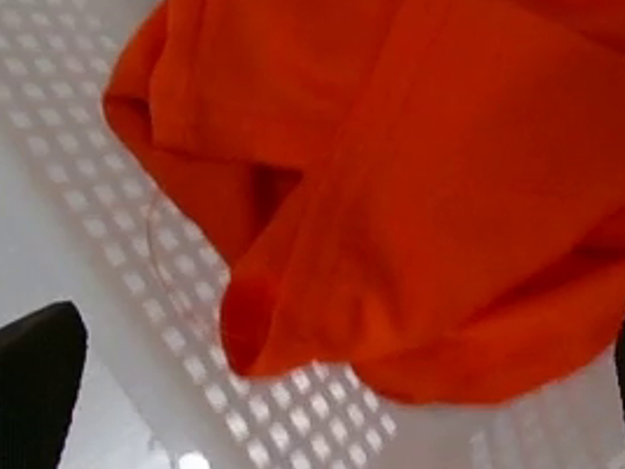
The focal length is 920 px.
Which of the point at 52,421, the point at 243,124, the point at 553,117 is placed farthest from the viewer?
the point at 243,124

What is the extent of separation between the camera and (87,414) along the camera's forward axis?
14.97 inches

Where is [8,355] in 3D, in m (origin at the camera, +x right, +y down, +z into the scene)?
(-0.041, 0.016, 0.127)

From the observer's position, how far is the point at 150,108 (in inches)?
12.01

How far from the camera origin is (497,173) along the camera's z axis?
0.280m

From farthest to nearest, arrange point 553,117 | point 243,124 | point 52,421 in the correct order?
point 243,124 > point 553,117 > point 52,421

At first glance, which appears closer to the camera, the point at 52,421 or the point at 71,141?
the point at 52,421

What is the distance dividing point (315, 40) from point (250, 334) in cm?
9.9

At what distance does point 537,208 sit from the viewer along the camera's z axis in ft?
0.921

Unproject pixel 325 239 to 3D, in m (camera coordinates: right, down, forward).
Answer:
(0.004, 0.001, 0.288)

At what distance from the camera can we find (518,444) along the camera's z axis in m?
0.281

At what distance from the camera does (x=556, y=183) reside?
278mm

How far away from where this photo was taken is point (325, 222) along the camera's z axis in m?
0.288

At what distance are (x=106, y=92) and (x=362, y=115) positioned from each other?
86 mm

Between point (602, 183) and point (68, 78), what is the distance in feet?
0.575

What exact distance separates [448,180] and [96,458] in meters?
0.194

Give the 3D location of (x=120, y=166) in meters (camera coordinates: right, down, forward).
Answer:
(-0.061, -0.022, 0.297)

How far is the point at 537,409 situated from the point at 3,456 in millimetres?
212

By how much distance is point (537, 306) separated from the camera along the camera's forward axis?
0.957 ft

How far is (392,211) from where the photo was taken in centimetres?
28.8

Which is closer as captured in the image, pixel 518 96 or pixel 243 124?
pixel 518 96

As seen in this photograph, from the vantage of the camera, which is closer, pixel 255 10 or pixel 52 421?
pixel 52 421

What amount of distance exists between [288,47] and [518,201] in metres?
0.092
